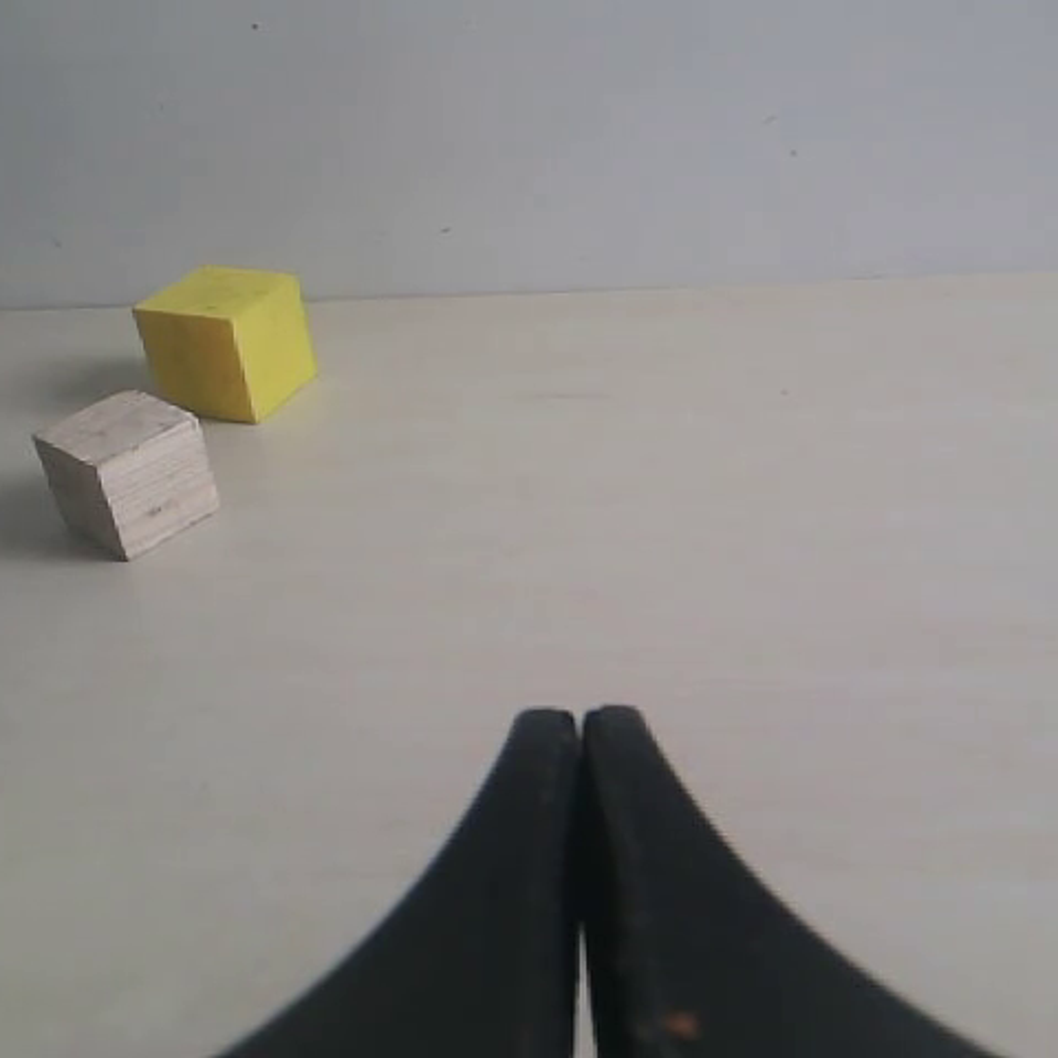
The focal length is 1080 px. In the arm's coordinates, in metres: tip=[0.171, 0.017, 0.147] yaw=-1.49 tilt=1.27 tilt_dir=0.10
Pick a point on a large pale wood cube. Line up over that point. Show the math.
Large pale wood cube: at (124, 463)
Spot straight below the gripper: below the picture
Error right in the picture: about -0.190 m
Error up in the picture: about 0.294 m
Picture right, in the arm's axes = (cos(yaw), sin(yaw)) = (cos(-1.49), sin(-1.49)) = (0.081, -0.997)
Picture up, in the arm's axes = (-sin(yaw), cos(yaw)) = (0.997, 0.081)
Move = error right * picture right + error up * picture up = -0.190 * (0.081, -0.997) + 0.294 * (0.997, 0.081) = (0.278, 0.213) m
Target = tip + move = (0.171, 0.017) + (0.278, 0.213) = (0.449, 0.230) m
Distance to move = sqrt(0.278^2 + 0.213^2) = 0.350 m
Lined up before the move (within 0.02 m)? 0.350 >= 0.02, so no
